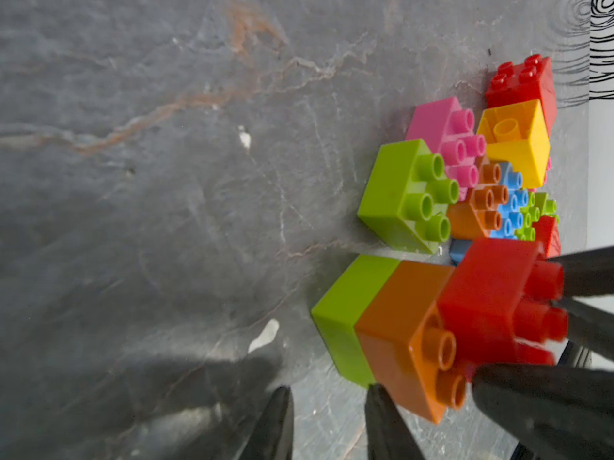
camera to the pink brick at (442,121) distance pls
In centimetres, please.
I'd estimate 13.8 cm.
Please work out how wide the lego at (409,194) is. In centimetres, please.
3.5 cm wide.
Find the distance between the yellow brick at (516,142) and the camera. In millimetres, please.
Depth: 187 mm.
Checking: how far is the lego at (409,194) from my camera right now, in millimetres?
Roughly 117 mm.
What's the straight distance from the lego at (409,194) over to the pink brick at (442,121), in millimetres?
Close to 42 mm.
